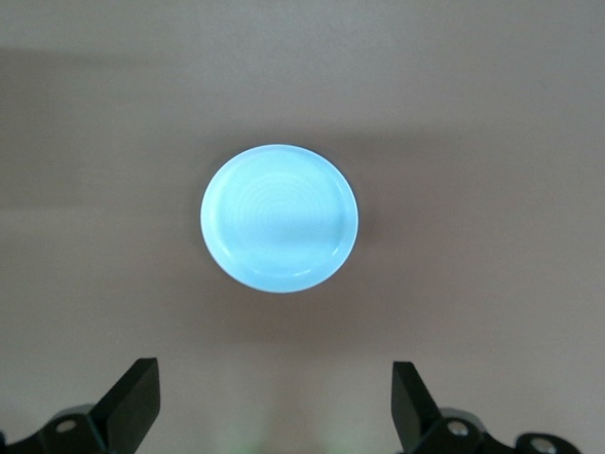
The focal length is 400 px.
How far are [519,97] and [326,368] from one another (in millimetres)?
420

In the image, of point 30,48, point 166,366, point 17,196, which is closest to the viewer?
point 30,48

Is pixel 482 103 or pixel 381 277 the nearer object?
pixel 482 103

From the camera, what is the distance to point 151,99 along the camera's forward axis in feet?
1.43

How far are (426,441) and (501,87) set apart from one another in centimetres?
43.1

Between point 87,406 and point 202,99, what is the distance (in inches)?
18.54

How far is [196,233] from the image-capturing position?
1.612 feet

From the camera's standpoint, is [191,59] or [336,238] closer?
[191,59]

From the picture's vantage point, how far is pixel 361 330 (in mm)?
539

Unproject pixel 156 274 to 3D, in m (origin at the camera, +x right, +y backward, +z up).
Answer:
(-0.187, -0.511, -0.061)

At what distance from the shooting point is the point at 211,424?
59.9 cm

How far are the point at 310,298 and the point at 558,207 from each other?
0.33 metres

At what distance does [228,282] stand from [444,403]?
36.4 centimetres

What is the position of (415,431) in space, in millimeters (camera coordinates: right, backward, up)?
(34, -118, -62)

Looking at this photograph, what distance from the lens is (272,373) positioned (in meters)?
0.56

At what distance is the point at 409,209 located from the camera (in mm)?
479

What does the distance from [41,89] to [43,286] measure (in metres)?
0.25

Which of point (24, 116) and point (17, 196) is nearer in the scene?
point (24, 116)

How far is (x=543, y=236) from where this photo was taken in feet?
1.61

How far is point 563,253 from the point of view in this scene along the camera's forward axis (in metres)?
0.50

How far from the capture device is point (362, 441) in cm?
60.9

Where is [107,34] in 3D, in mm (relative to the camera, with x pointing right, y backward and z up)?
(-204, -413, 202)

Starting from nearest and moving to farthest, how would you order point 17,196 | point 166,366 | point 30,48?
point 30,48 < point 17,196 < point 166,366
